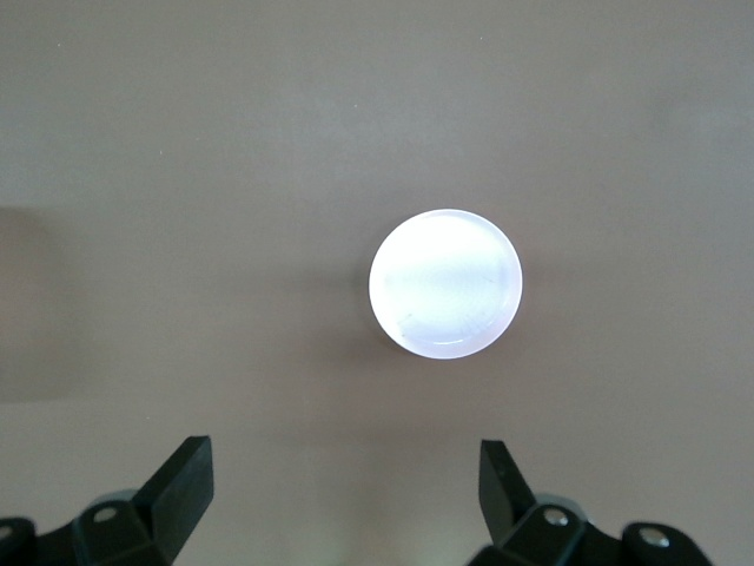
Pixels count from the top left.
In this image, the pink plate seen at [447, 284] sits on the gripper's right.
Counting only the direction the gripper points, the pink plate seen at [447, 284] is ahead of the jaw tips by 40.6 centimeters.
